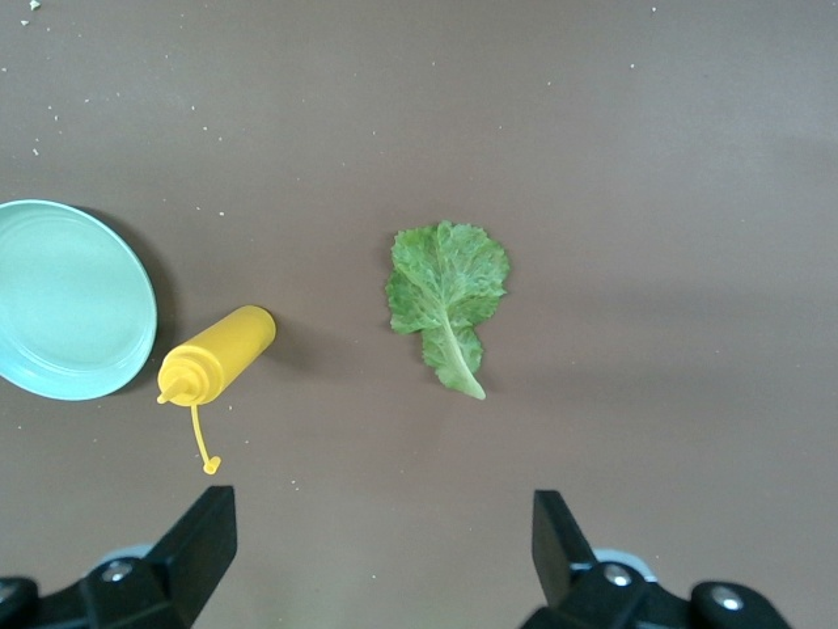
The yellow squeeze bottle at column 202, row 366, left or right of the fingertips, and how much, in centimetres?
Centering the tool tip on the yellow squeeze bottle at column 202, row 366 calls for a sideways translation of 14.6 centimetres left.

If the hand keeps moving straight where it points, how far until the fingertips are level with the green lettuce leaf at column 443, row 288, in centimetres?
Along the tool axis, the green lettuce leaf at column 443, row 288 sits beyond the tool tip by 31.8 centimetres.

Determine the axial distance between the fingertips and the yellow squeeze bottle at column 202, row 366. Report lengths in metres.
Counting only the direction the gripper points, the yellow squeeze bottle at column 202, row 366 is ahead of the jaw tips by 0.204 metres.

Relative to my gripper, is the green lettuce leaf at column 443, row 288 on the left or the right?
To line up with the green lettuce leaf at column 443, row 288, the gripper must shift right.

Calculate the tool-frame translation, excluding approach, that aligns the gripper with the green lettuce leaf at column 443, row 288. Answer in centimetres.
The in-plane displacement from the gripper axis to the green lettuce leaf at column 443, row 288 amounts to 3.3 centimetres right and 4.9 centimetres up.

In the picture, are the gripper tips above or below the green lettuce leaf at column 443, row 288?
The gripper tips appear below the green lettuce leaf at column 443, row 288 in the picture.

